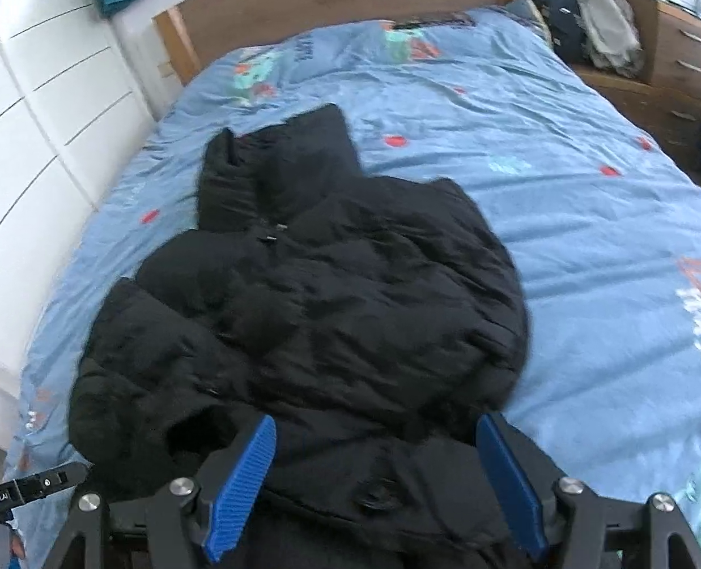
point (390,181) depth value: 16.6 inches
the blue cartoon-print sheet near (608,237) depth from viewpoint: 14.2 inches
